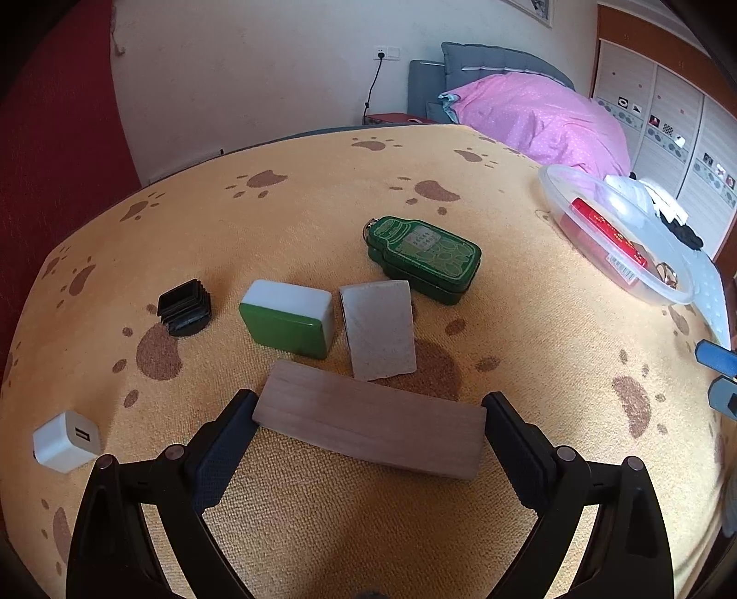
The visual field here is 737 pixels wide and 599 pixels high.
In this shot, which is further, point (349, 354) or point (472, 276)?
point (472, 276)

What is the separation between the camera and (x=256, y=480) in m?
0.095

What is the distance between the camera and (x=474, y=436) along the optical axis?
0.097m

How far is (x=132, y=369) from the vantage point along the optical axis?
120 millimetres

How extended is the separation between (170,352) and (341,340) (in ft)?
0.321

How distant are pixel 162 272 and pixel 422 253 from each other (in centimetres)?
18.2

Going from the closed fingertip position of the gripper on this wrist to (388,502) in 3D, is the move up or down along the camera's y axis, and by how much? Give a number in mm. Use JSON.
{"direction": "down", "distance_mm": 39}

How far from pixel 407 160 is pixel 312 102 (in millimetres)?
1305

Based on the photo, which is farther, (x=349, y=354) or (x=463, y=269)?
(x=463, y=269)

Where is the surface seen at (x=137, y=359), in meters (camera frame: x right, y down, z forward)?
(-0.136, 0.027, 0.124)

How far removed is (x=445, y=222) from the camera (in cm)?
20.7

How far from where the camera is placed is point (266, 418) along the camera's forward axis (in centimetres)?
10.0

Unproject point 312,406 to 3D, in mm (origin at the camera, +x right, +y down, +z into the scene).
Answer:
(-21, 36, 103)

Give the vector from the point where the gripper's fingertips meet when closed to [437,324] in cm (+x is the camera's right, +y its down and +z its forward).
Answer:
(3.6, -2.9, 1.6)

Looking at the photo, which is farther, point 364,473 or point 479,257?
point 479,257

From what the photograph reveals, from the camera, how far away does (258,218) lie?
20.5cm

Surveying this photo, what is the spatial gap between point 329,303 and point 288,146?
0.301 meters

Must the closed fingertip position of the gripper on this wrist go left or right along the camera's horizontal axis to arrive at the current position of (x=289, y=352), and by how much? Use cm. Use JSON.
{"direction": "left", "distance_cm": 3.8}

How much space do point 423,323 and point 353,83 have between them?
1.606 m

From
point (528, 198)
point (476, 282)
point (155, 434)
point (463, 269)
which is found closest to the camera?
point (155, 434)

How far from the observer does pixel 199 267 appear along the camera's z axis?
0.558ft

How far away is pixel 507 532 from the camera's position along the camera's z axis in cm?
8.1

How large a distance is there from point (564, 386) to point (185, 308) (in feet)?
0.670

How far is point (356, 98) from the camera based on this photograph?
1.235m

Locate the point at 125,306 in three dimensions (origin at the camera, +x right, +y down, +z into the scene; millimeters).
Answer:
(-174, -4, 148)

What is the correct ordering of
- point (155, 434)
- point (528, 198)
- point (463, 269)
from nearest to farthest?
point (155, 434), point (463, 269), point (528, 198)

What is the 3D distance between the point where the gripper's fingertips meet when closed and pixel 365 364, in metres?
0.014
